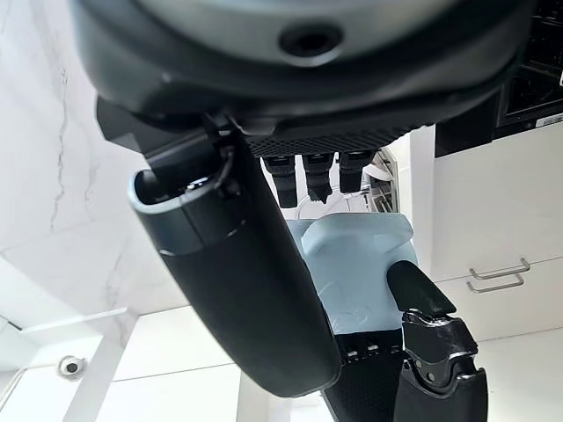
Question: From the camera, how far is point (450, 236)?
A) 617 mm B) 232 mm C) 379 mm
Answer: A)

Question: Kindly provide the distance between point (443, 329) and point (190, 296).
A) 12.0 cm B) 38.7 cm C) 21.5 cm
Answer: A)

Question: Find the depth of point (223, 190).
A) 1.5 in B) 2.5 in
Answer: B)

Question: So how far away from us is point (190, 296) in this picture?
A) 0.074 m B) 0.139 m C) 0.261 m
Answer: A)

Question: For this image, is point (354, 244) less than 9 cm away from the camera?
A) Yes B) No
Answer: B)

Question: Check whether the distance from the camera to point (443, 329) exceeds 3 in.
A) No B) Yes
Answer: B)

